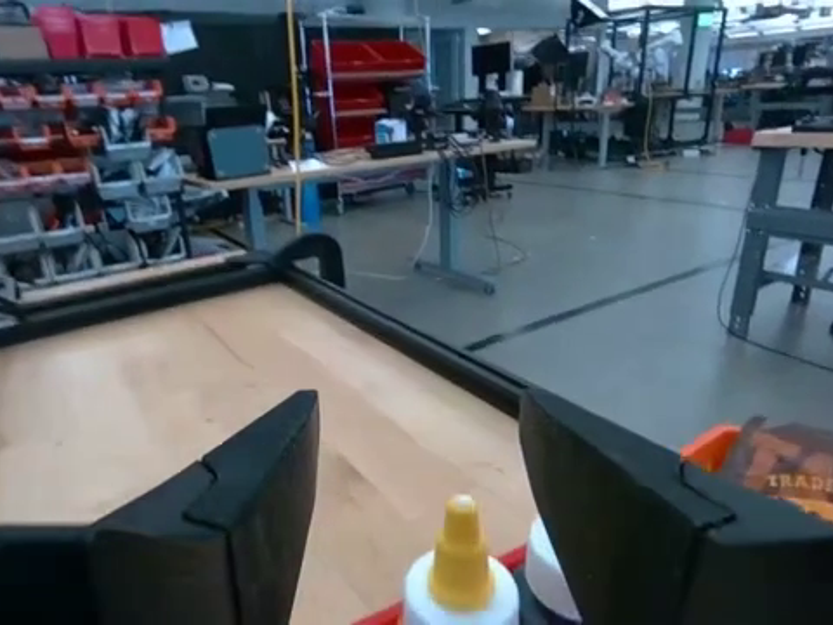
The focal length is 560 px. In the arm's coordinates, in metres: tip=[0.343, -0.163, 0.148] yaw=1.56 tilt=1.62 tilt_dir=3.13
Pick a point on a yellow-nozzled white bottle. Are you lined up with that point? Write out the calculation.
Yellow-nozzled white bottle: pixel (460, 573)
Spot straight below the gripper: (426, 604)
Offset right in the image: about 0.008 m
Offset up in the image: about 0.001 m
Image right, in the arm's axes = (cos(yaw), sin(yaw)) = (cos(1.56), sin(1.56)) = (0.011, 1.000)
Image up, in the arm's axes = (-sin(yaw), cos(yaw)) = (-1.000, 0.011)
Move = offset right * image right + offset up * image up = 0.008 * (0.011, 1.000) + 0.001 * (-1.000, 0.011) = (-0.001, 0.008) m
New position = tip + move = (0.343, -0.163) + (-0.001, 0.008) = (0.342, -0.155) m
Distance to move = sqrt((-0.001)^2 + 0.008^2) = 0.008 m
Lined up (within 0.02 m)? 0.008 < 0.02, so yes
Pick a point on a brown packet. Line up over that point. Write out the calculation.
Brown packet: pixel (830, 469)
Spot straight below the gripper: (426, 604)
Offset right in the image: about 0.167 m
Offset up in the image: about 0.091 m
Image right, in the arm's axes = (cos(yaw), sin(yaw)) = (cos(1.56), sin(1.56)) = (0.011, 1.000)
Image up, in the arm's axes = (-sin(yaw), cos(yaw)) = (-1.000, 0.011)
Move = offset right * image right + offset up * image up = 0.167 * (0.011, 1.000) + 0.091 * (-1.000, 0.011) = (-0.089, 0.168) m
New position = tip + move = (0.343, -0.163) + (-0.089, 0.168) = (0.254, 0.005) m
Distance to move = sqrt((-0.089)^2 + 0.168^2) = 0.190 m
Lined up before moving (within 0.02 m)? 0.190 >= 0.02, so no
